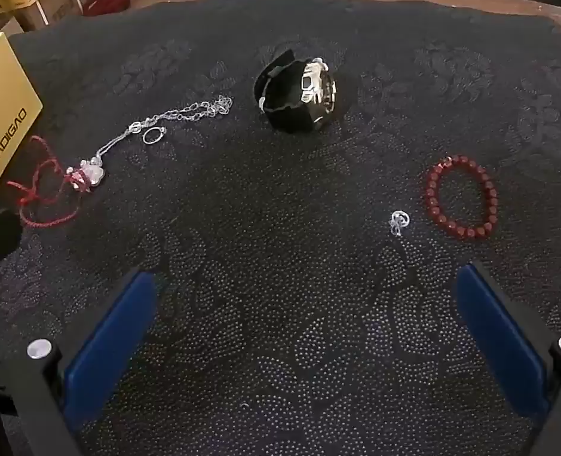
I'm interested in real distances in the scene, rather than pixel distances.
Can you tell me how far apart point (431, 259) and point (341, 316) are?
0.235 feet

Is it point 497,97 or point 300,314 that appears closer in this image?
point 300,314

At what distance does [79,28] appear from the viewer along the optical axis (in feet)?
1.433

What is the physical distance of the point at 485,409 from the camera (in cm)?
17.8

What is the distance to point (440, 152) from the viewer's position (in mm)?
272

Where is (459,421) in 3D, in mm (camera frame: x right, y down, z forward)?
(102, 120, 178)

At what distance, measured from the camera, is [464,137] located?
277mm

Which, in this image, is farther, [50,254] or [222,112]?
[222,112]

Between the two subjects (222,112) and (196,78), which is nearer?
(222,112)

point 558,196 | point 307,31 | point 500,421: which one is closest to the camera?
point 500,421

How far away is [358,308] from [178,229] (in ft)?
0.444

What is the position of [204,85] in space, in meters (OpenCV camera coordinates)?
(-0.077, -0.137, 0.333)

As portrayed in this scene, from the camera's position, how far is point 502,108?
29.1cm

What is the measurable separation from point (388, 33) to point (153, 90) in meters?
0.266

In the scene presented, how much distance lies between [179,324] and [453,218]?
0.201 meters

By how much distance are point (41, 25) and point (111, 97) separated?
1.241m

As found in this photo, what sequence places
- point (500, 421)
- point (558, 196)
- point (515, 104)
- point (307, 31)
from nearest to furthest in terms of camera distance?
point (500, 421) < point (558, 196) < point (515, 104) < point (307, 31)

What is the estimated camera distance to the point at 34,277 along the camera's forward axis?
0.245 metres

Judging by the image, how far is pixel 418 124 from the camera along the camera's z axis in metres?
0.288

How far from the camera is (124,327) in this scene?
0.309 feet

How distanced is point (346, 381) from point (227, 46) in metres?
0.344

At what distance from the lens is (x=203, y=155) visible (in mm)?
290

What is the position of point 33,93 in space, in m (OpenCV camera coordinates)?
(-0.280, -0.135, 0.321)
